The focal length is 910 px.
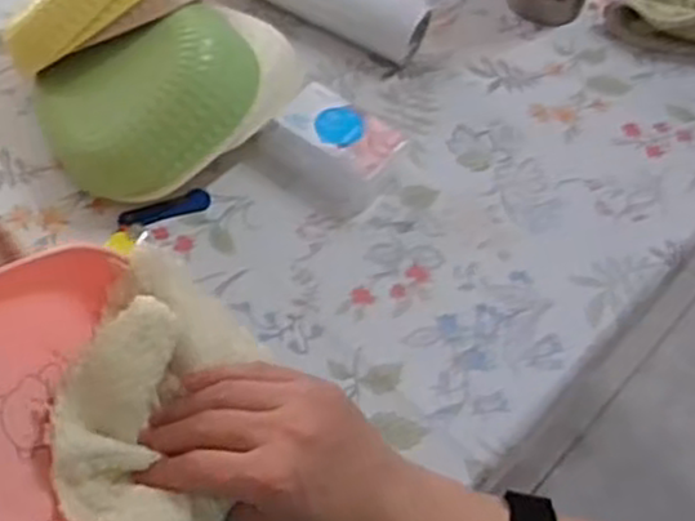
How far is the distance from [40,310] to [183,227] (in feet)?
0.492

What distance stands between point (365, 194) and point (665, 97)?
0.266 metres

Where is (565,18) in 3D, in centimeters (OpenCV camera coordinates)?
(17.6, -20.0, 75.9)

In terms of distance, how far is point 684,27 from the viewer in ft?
2.447

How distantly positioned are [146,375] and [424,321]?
0.193 meters

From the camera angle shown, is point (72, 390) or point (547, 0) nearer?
point (72, 390)

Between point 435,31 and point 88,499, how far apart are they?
0.456 m

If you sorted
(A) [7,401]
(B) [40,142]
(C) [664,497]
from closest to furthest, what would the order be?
(A) [7,401] < (B) [40,142] < (C) [664,497]

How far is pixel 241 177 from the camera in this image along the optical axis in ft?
2.032

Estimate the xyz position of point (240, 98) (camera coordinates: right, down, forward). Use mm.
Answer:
(-69, -104, 569)

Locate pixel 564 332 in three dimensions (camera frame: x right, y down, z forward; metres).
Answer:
(0.131, 0.043, 0.589)

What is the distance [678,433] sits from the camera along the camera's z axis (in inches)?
55.62

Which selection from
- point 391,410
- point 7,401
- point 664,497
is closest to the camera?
point 7,401

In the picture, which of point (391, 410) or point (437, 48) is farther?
point (437, 48)

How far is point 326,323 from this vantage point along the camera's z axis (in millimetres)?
567

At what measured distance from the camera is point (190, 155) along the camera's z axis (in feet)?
1.858

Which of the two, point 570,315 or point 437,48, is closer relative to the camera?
point 570,315

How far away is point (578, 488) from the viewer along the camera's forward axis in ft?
4.463

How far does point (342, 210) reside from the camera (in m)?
0.617

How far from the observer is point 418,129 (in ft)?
2.203

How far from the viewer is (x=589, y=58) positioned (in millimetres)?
744

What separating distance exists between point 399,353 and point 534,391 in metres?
0.082

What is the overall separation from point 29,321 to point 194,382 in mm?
91
